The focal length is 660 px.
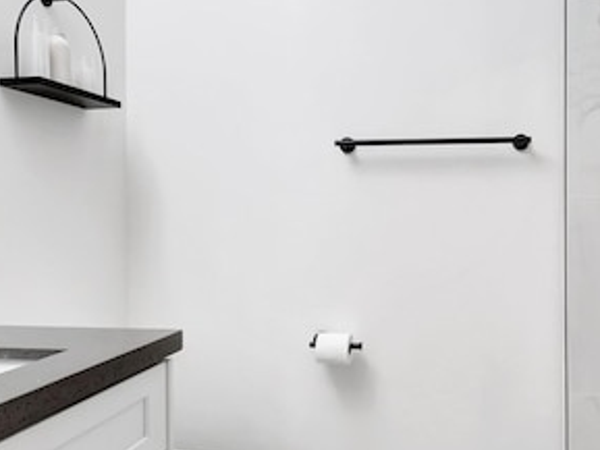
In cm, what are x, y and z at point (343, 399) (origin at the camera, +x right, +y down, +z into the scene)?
(14, 51, 194)

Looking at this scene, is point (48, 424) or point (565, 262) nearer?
point (48, 424)

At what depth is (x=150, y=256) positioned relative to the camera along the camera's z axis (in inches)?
83.4

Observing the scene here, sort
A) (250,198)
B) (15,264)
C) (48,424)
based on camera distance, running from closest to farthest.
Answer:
1. (48,424)
2. (15,264)
3. (250,198)

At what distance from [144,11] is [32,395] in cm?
158

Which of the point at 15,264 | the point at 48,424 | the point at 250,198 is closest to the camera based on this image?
the point at 48,424

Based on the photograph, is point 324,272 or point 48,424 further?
point 324,272

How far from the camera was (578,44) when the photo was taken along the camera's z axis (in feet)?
5.52

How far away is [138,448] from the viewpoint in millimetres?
1076

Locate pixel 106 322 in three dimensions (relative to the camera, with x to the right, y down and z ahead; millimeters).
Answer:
(-553, 287, 2053)

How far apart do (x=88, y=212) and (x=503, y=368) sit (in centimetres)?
126

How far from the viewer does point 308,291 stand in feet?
6.46

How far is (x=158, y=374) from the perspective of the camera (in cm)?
115

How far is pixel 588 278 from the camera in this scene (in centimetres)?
167

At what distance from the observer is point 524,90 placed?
5.83 ft

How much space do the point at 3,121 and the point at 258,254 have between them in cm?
74

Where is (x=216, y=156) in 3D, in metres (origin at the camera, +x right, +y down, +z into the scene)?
(-0.24, -0.21, 2.05)

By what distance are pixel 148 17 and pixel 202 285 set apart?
0.84m

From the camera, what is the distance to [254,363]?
2.01 meters

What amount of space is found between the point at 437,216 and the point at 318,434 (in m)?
0.73

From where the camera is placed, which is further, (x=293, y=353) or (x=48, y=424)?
(x=293, y=353)

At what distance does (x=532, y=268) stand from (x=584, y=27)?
67 centimetres

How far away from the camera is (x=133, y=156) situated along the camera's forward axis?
2.14 metres
